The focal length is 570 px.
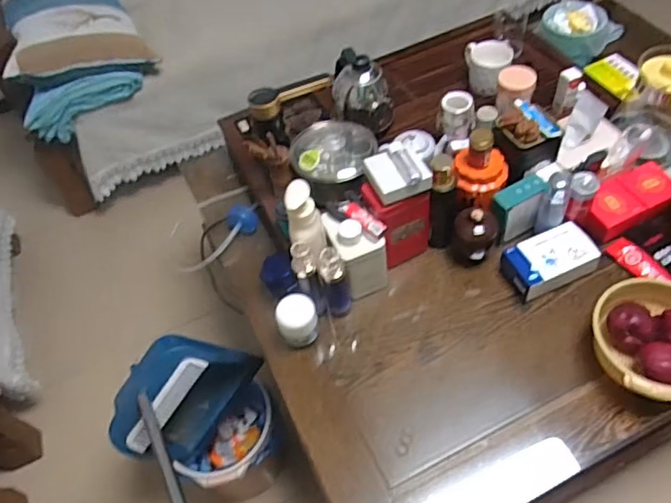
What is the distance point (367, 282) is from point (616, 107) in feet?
2.336

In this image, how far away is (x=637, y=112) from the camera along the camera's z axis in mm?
1218

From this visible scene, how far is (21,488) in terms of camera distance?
1.478 m

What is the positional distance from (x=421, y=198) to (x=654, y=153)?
55.6cm

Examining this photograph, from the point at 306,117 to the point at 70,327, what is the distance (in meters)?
0.935

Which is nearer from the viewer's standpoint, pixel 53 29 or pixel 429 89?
pixel 429 89

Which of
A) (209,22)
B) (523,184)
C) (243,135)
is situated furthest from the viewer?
(209,22)

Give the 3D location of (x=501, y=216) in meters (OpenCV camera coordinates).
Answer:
(0.314, -0.066, 1.069)

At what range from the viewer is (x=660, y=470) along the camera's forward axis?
57.68 inches

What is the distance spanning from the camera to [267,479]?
138.6 cm

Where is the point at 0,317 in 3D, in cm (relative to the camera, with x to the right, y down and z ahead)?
(-90.1, 17.8, 153.8)

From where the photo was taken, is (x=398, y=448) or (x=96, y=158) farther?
(x=96, y=158)

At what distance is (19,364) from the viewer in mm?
1546

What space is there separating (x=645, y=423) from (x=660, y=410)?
0.038m

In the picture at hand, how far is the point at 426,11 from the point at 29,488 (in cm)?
199.5

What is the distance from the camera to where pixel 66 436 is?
1552mm

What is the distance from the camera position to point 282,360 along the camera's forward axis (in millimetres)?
1028

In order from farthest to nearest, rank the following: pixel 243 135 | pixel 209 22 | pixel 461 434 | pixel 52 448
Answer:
pixel 209 22, pixel 52 448, pixel 243 135, pixel 461 434

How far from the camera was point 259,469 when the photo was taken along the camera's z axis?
140.0 centimetres

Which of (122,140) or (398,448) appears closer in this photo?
(398,448)

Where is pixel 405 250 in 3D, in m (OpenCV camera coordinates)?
(0.136, -0.002, 1.102)

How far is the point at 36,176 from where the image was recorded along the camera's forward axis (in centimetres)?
215.5

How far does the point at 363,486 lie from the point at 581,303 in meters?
0.532
